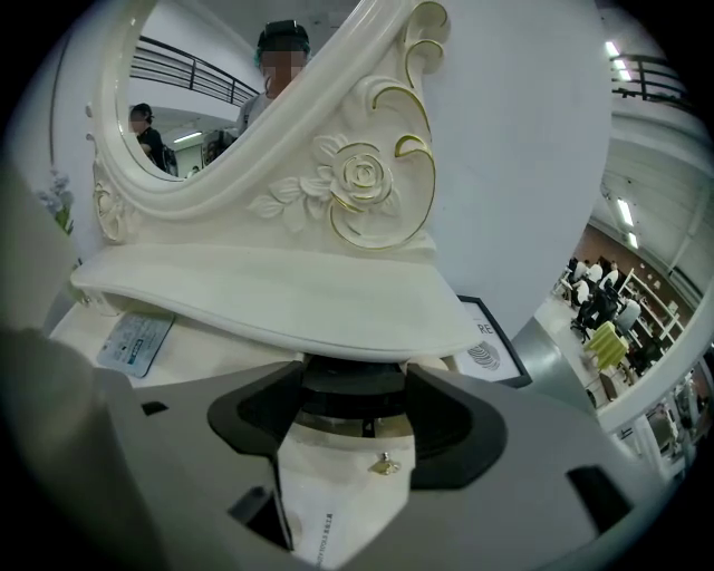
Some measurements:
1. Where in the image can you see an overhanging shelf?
x=279, y=296
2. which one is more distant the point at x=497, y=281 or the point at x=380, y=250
the point at x=497, y=281
